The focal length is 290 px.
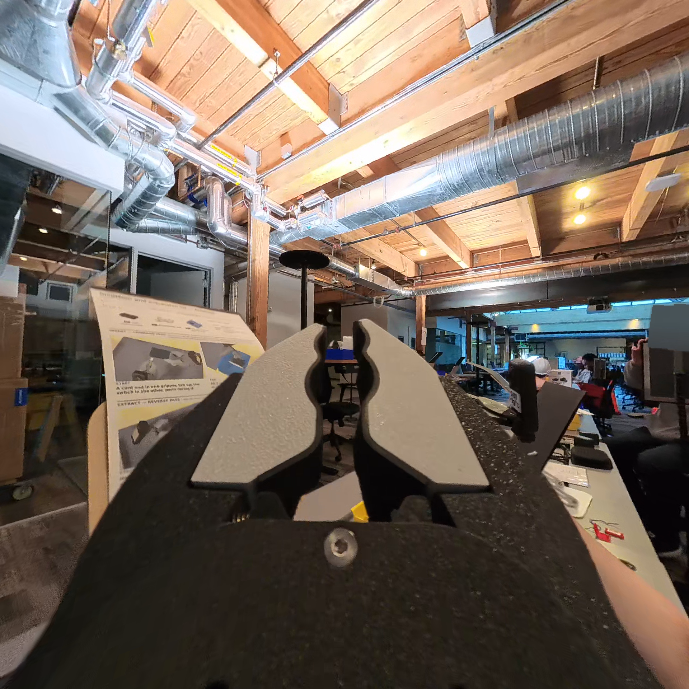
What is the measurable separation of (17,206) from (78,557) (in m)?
3.75

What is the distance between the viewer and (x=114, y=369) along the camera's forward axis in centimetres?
40.9

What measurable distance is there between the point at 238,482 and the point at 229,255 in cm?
509.3

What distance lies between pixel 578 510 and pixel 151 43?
120.34 inches

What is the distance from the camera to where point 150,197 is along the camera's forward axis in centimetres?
259.8

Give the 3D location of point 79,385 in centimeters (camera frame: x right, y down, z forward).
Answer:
(-287.4, 45.0, 313.5)

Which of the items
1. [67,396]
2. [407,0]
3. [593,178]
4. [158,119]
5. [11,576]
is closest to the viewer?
[11,576]

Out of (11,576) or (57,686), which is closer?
(57,686)

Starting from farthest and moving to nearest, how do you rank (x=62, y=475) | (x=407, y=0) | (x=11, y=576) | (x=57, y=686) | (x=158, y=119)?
(x=62, y=475) > (x=158, y=119) > (x=407, y=0) > (x=11, y=576) > (x=57, y=686)

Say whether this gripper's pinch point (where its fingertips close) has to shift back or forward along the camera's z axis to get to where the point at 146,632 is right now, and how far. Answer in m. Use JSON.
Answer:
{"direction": "back", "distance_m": 0.104}

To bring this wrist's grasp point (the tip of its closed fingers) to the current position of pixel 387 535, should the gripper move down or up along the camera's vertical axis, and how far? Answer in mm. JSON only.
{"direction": "down", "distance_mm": 42}

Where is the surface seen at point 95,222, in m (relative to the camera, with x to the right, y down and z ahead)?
(-2.232, -1.094, 2.589)

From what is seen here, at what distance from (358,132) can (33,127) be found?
2266 mm

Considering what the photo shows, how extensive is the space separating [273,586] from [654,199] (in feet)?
17.41

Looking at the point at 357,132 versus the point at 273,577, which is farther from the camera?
the point at 357,132

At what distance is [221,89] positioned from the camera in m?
2.54

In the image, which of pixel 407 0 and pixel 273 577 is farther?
pixel 407 0

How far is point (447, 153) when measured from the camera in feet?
7.77

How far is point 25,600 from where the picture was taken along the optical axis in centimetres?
130.2

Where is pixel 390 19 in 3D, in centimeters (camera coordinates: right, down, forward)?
(31.7, -223.9, 199.0)

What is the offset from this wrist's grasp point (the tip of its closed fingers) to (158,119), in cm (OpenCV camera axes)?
(-138.7, -166.8, 200.8)

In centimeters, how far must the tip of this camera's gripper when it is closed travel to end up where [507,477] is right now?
9.6

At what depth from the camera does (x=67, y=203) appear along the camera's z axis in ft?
9.81

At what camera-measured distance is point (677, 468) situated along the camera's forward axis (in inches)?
57.59

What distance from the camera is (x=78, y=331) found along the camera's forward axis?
10.261 feet

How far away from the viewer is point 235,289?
4961mm

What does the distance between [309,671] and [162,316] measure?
59.9 centimetres
